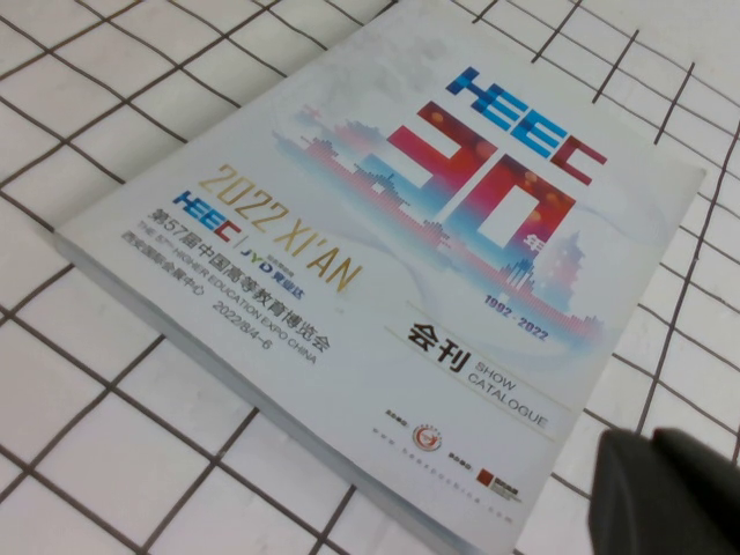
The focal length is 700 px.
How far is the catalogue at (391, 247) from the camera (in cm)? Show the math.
Real span ≈ 21.0 cm
Edges: (210, 132), (598, 378)
Span in pixels = √((598 - 210)² + (378 - 132)²) = 459 px
Depth = focal length · real span / span in pixels = 700 · 21.0 / 459 = 32.0 cm
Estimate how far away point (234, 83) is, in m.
0.37
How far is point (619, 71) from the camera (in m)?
0.49
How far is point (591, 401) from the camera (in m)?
0.33
